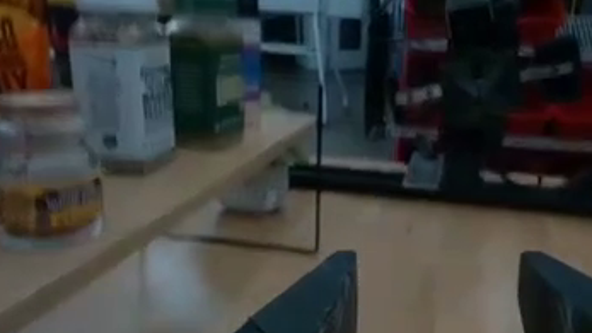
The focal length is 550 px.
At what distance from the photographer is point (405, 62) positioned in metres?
2.034

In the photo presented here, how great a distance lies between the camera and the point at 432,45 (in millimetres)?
1969

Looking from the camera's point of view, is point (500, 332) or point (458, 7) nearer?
point (500, 332)

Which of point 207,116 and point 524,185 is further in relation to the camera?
point 524,185

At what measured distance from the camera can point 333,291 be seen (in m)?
0.086

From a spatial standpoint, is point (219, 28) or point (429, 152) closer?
point (219, 28)

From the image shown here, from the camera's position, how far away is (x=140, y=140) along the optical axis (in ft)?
1.105

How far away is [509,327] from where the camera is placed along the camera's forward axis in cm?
43.3

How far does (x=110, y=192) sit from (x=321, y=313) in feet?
0.844

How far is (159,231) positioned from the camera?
11.19 inches

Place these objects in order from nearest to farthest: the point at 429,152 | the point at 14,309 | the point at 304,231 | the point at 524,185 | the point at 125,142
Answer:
the point at 14,309
the point at 125,142
the point at 304,231
the point at 524,185
the point at 429,152

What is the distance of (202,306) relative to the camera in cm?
47.7

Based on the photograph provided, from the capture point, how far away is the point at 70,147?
0.778ft

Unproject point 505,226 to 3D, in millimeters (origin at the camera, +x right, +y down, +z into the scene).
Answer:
(258, 73, 647)

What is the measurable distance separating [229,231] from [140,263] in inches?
4.17

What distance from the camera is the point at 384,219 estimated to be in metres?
0.667

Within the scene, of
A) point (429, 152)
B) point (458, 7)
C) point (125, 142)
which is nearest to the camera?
point (125, 142)

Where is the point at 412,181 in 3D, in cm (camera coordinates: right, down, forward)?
(16.2, 2.1, 75.3)

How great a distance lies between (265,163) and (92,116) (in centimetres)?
12.1

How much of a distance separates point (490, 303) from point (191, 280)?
271mm

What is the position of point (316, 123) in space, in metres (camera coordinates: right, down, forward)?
(0.021, -0.039, 0.521)

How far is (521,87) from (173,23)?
30.8 centimetres

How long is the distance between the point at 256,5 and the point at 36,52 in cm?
18.0
